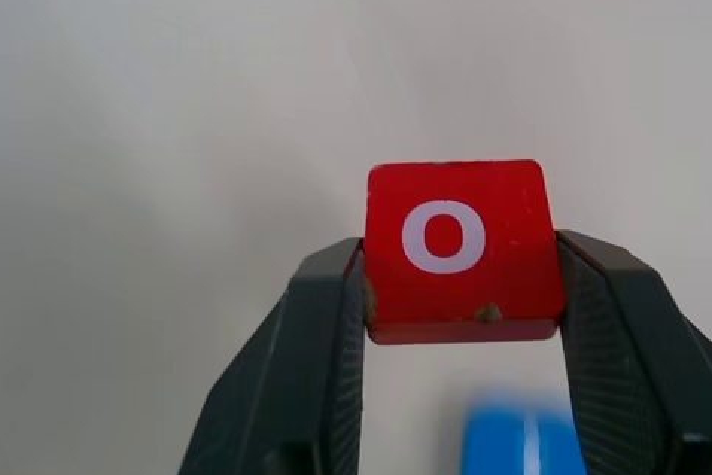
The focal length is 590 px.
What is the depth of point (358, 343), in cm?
8.0
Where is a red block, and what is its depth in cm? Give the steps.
Location: (462, 267)
Endpoints: (461, 162), (466, 339)
Span in pixels = √((466 - 461)² + (339 - 162)²) = 177 px
Actual span ≈ 3.1 cm
Depth = focal length × actual span / span in pixels = 590 × 3.1 / 177 = 10.3 cm
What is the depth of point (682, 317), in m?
0.069
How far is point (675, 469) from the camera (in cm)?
6.0
